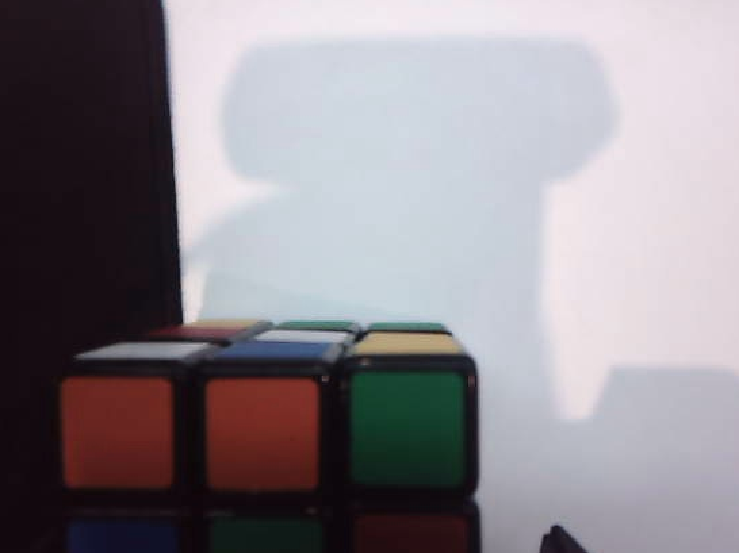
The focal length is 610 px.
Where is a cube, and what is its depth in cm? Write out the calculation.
Pixel: (409, 384)
Endpoints: (343, 413), (477, 413)
Size in the image = 477 - 343 = 134 px
Actual size ≈ 1.8 cm
Distance = focal length · actual size / size in the image = 610 · 1.8 / 134 = 8.2 cm
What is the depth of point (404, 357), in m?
0.084
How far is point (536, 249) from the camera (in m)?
0.136
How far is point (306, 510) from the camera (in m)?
0.082
